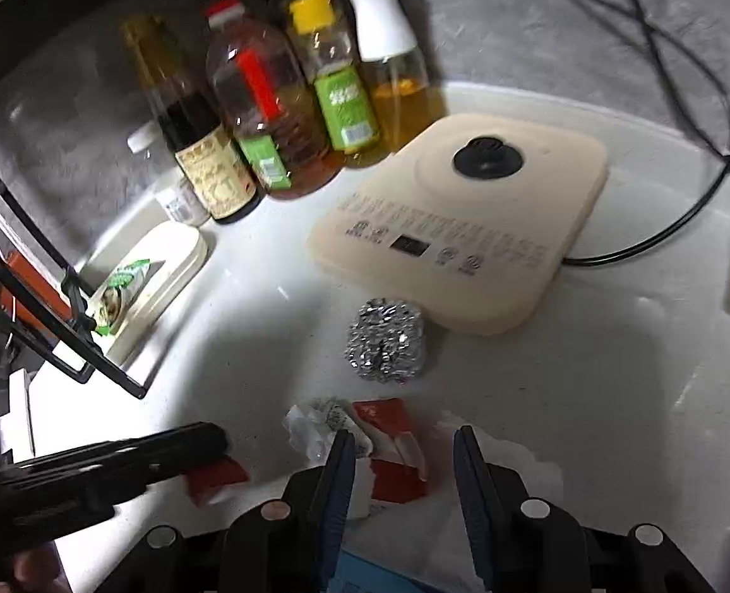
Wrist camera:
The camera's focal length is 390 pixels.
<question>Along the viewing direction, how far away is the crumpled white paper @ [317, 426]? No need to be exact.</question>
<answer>7 inches.</answer>
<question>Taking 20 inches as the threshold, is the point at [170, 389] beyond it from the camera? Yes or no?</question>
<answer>No.</answer>
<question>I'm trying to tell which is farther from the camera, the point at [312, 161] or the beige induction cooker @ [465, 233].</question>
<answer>The point at [312, 161].</answer>
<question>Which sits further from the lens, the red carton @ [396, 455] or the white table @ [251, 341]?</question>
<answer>The white table.</answer>
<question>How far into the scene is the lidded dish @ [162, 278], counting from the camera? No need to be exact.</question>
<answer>14 inches.</answer>
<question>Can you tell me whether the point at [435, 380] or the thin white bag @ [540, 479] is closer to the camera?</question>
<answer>The thin white bag @ [540, 479].</answer>
